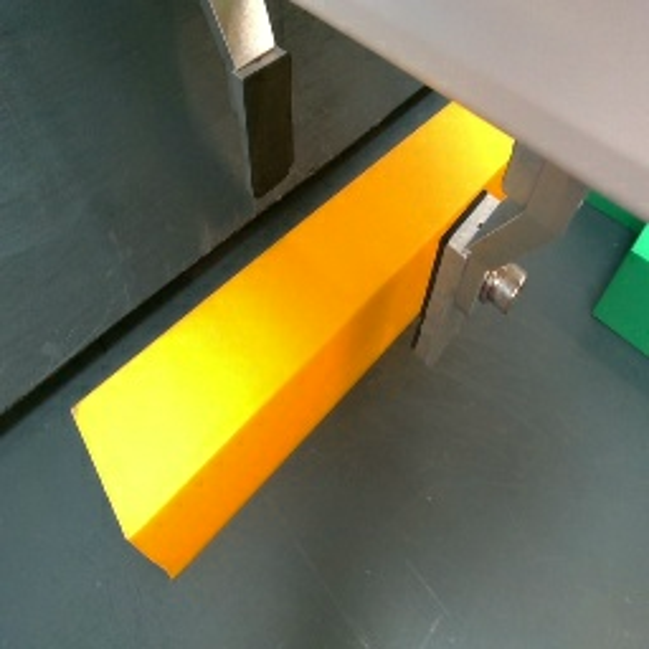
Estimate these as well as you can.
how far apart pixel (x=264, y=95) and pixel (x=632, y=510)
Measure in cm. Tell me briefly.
The real-world distance between pixel (x=264, y=95) and pixel (x=632, y=510) is approximately 16.5 cm.

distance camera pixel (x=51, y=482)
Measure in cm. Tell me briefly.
From the lens, pixel (x=51, y=482) is about 14.1 cm away.

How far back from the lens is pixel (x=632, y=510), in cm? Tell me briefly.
Seen from the camera, pixel (x=632, y=510) lies at a depth of 13.4 cm.

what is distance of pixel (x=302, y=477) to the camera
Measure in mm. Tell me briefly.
In camera coordinates, pixel (x=302, y=477) has a depth of 141 mm.

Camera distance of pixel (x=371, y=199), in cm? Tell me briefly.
The range from the camera to pixel (x=371, y=199) is 15.4 cm.

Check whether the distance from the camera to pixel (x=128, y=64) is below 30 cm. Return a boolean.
true

